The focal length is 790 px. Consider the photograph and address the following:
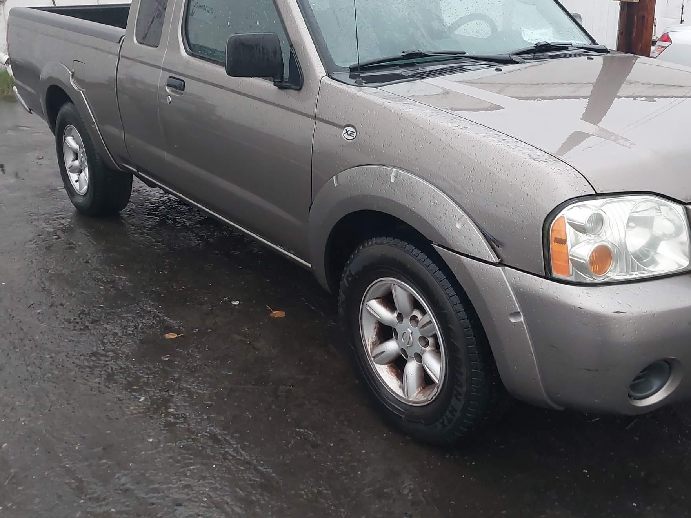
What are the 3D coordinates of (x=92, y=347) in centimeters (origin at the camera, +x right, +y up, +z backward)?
(-121, -42, -394)

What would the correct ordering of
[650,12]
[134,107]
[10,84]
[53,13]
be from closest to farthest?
1. [134,107]
2. [53,13]
3. [650,12]
4. [10,84]

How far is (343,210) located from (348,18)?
3.04ft

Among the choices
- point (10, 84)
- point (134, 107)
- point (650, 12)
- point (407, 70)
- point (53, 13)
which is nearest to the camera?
point (407, 70)

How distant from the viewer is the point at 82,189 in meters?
5.63

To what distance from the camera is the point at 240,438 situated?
10.5 feet

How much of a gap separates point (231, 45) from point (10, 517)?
189 centimetres

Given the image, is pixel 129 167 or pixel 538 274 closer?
pixel 538 274

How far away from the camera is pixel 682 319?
92.2 inches

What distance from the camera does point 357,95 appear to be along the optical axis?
3071mm

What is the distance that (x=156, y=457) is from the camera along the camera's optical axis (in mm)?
3113

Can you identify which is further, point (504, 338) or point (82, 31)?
point (82, 31)

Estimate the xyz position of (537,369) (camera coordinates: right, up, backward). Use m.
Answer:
(0.61, -0.35, -2.49)

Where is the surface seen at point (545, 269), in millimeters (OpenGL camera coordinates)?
(619, -33, -2417)

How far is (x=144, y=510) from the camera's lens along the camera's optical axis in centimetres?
284

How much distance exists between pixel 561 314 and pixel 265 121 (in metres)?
1.72

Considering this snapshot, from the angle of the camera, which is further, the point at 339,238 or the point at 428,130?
the point at 339,238

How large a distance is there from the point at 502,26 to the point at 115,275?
2627 millimetres

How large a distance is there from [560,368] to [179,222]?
3.76 metres

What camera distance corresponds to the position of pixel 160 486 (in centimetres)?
295

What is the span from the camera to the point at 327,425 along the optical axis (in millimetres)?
3272

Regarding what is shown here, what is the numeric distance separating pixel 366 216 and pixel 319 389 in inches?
34.4

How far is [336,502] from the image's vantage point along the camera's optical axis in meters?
2.83
